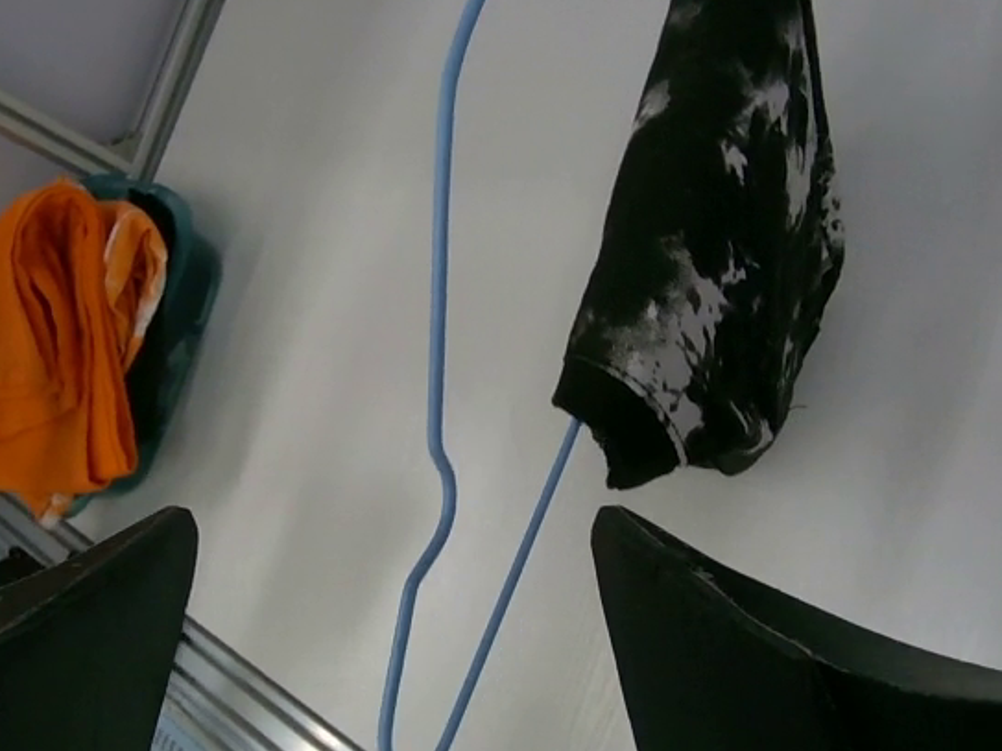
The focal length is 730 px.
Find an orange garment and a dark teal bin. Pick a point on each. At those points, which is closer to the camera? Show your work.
Orange garment: at (48, 299), depth ≈ 65.2 cm
Dark teal bin: at (159, 373), depth ≈ 72.0 cm
Compare the depths: 65.2 < 72.0
Closer: orange garment
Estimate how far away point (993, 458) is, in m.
0.425
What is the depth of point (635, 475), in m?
0.269
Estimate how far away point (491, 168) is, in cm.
64.2
